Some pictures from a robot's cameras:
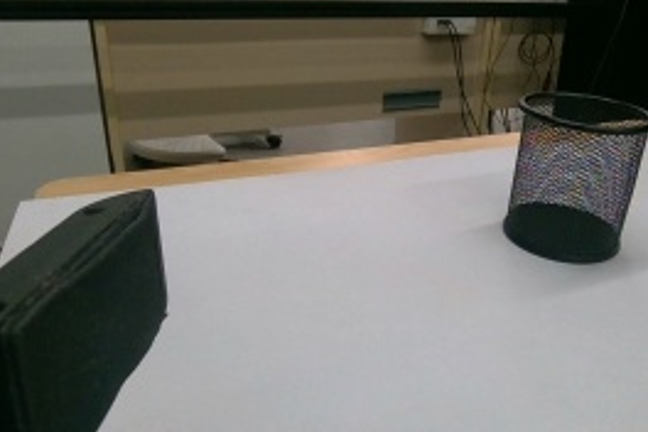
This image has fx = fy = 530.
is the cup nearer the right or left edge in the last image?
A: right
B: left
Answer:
A: right
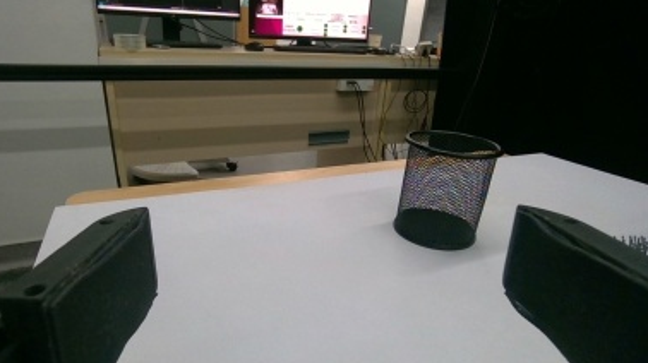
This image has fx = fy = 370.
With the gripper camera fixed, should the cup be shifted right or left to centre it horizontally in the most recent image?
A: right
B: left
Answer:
B: left
